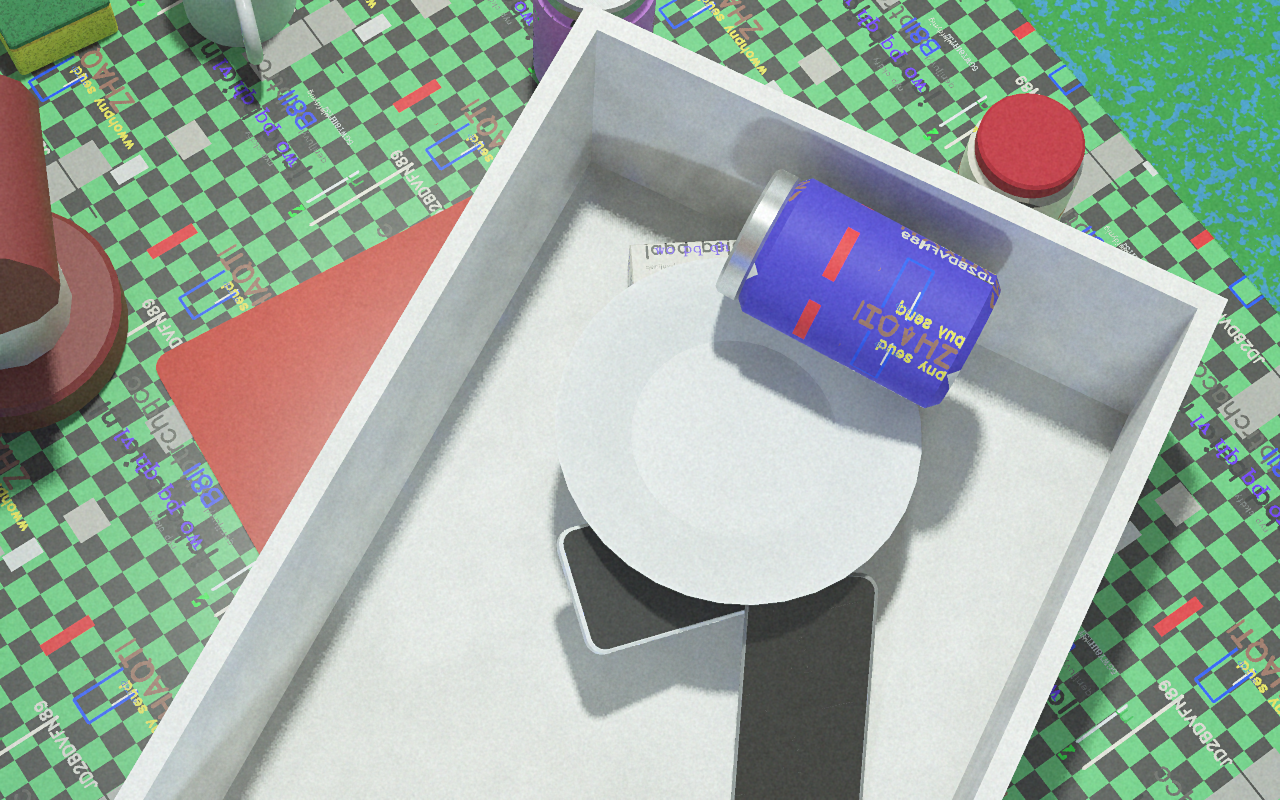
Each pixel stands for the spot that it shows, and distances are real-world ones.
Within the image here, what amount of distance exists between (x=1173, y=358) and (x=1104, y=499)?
87 millimetres

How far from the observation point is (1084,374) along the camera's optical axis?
1.468 m

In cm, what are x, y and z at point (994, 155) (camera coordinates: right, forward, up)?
(20.5, 139.0, 14.1)

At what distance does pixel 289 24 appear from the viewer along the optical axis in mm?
1568

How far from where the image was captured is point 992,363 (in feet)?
4.911

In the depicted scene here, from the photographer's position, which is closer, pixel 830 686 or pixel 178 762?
pixel 178 762

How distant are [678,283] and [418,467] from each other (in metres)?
0.196

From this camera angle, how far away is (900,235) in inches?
52.97

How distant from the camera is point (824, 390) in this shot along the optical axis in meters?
1.413

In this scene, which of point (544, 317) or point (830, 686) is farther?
point (544, 317)

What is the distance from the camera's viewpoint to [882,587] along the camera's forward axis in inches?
56.75

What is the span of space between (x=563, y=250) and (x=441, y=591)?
23.5 centimetres

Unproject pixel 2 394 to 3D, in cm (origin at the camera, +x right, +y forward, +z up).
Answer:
(-37.9, 143.0, 0.3)

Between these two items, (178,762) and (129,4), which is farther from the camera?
(129,4)

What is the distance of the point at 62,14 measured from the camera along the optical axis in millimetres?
1519

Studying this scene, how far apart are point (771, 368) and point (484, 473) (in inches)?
7.38

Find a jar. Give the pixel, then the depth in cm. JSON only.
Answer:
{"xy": [859, 287], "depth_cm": 132.8}

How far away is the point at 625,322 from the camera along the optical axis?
1402 mm
